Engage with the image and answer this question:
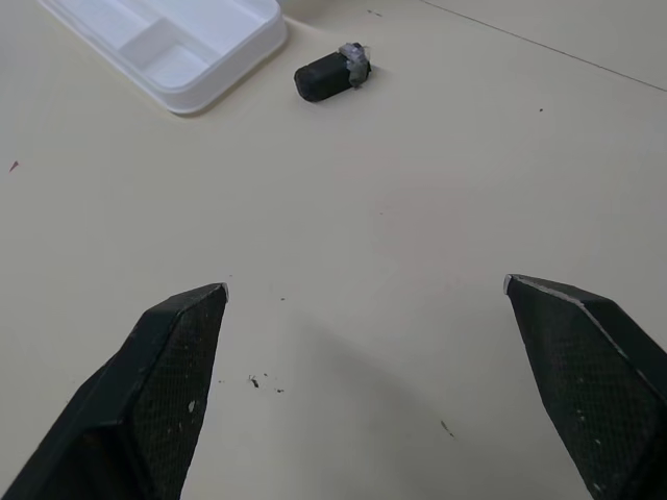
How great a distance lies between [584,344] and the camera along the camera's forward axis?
0.07m

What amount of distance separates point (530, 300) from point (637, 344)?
0.03 metres

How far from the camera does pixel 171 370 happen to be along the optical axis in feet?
0.22

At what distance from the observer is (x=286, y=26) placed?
248mm

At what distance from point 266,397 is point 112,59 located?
0.778 feet

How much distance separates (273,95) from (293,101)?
13mm

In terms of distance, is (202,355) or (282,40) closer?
(202,355)

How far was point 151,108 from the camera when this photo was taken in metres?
0.24

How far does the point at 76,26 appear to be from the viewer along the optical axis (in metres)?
0.27

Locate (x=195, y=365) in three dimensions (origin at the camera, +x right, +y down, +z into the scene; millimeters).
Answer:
(-26, 22, 79)

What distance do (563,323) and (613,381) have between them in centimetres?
1.5

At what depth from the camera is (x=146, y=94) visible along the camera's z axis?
0.800ft

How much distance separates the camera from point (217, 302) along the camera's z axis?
9.6 cm

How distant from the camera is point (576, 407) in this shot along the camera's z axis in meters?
0.07

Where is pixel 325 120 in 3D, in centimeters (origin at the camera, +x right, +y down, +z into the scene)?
(-0.1, -7.1, 22.1)

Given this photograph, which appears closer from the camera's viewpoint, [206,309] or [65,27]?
[206,309]

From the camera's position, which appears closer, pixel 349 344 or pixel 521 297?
pixel 521 297
